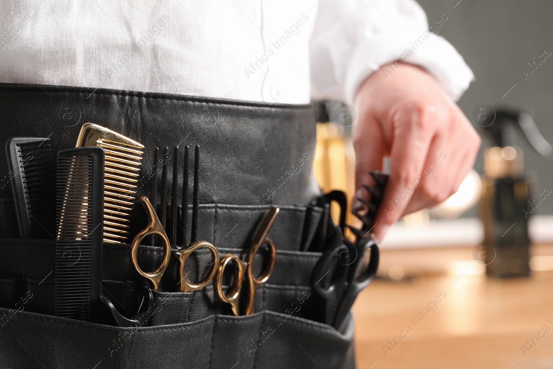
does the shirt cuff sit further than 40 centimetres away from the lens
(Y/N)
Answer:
Y
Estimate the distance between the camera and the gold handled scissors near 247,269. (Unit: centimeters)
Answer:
50.6 centimetres
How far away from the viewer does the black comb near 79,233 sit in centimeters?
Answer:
44.8 centimetres
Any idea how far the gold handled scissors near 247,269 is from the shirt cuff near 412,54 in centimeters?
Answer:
27.8 centimetres
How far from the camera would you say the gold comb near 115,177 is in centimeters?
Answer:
46.3 centimetres
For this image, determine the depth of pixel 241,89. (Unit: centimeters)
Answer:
51.3 centimetres
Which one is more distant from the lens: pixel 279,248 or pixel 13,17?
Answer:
pixel 279,248
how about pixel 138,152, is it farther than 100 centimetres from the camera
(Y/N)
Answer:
N
